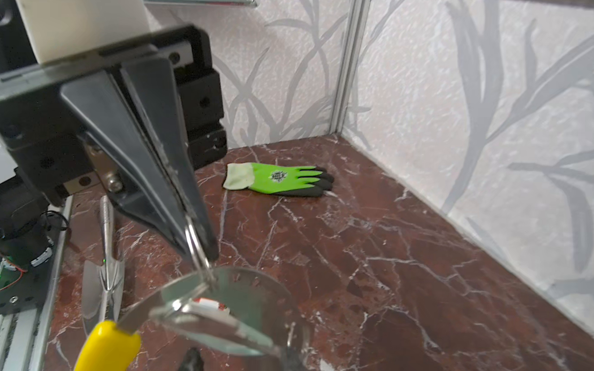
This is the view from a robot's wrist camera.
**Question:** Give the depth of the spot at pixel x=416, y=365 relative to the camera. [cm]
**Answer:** ~41.7 centimeters.

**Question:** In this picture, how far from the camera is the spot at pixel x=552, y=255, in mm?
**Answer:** ~567 millimeters.

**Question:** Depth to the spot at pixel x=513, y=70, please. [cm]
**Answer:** ~57.4 centimeters.

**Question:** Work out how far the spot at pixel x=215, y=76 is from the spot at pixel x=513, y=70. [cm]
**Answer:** ~58.0 centimeters.

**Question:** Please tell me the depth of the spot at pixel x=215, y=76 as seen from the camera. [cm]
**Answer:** ~15.5 centimeters.

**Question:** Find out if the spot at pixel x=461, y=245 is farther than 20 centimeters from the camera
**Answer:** Yes.

